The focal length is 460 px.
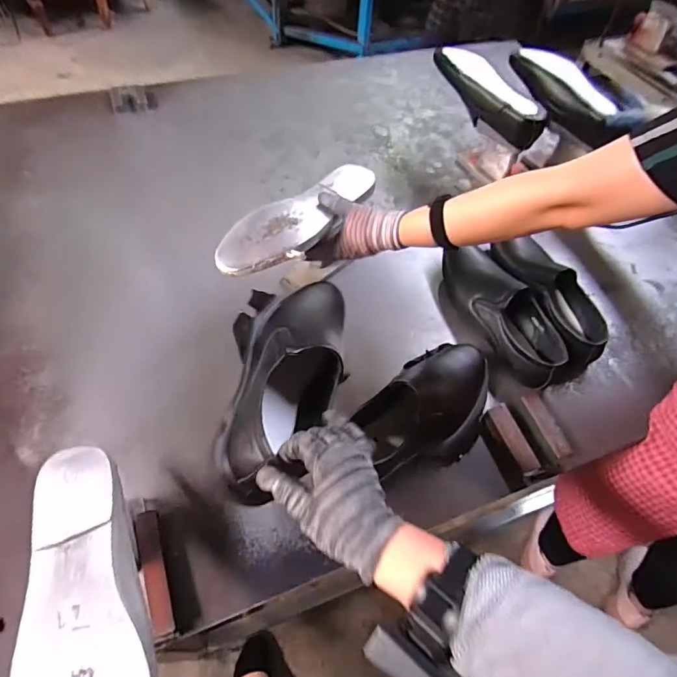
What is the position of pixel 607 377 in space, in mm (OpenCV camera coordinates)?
(443, 65, 758)

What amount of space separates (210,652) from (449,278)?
1030mm

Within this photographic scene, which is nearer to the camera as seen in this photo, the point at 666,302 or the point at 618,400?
the point at 618,400

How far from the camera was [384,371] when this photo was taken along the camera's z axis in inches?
29.38

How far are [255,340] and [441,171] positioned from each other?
68.0 centimetres

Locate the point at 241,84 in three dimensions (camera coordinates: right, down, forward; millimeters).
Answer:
(-250, -655, 1183)

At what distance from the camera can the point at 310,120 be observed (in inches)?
43.35

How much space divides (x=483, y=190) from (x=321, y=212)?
223 millimetres

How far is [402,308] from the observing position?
82.1 cm

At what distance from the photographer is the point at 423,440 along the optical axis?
0.637 meters

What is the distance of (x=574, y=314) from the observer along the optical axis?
31.48 inches

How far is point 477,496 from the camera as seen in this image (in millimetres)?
648

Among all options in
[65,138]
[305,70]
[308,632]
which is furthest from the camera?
[305,70]

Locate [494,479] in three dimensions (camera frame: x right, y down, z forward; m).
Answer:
(0.220, 0.199, 0.649)

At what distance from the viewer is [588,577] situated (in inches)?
53.39

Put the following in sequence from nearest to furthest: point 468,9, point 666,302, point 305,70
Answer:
1. point 666,302
2. point 305,70
3. point 468,9

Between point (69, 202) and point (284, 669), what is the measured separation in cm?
115.8

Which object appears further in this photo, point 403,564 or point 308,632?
point 308,632

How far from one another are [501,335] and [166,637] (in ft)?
1.967

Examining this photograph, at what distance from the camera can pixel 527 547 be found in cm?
127.9

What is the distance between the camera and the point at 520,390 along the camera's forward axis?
2.328 ft

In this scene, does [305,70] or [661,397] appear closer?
[661,397]

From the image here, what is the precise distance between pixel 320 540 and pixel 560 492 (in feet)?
2.293
